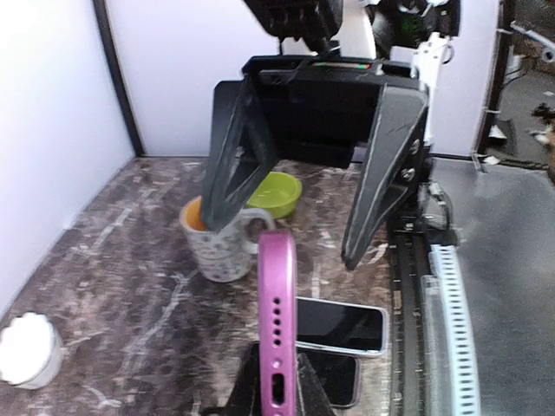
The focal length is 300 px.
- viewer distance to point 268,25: 5in
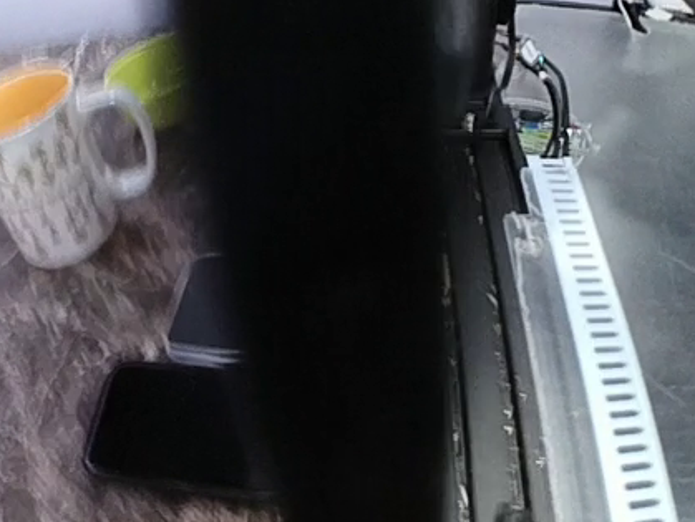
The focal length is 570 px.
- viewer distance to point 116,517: 10in
